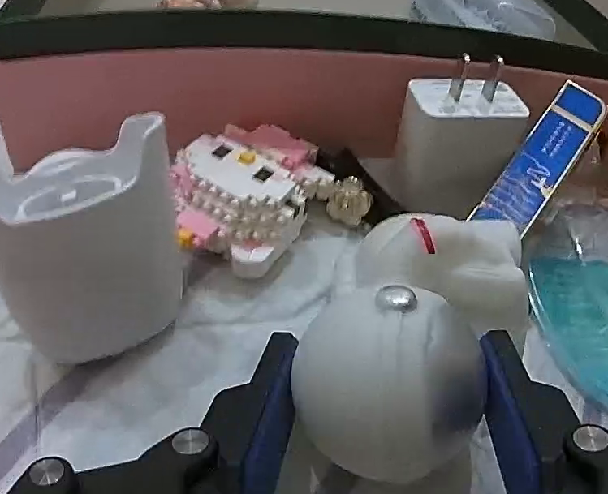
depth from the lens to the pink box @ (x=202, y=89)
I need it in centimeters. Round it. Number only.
16
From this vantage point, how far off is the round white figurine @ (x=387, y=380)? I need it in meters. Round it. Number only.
0.09
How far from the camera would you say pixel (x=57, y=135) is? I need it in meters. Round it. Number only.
0.16
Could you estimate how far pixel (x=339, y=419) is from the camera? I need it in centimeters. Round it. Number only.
9
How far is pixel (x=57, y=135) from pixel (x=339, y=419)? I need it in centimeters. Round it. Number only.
13
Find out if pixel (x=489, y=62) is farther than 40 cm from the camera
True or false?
False.
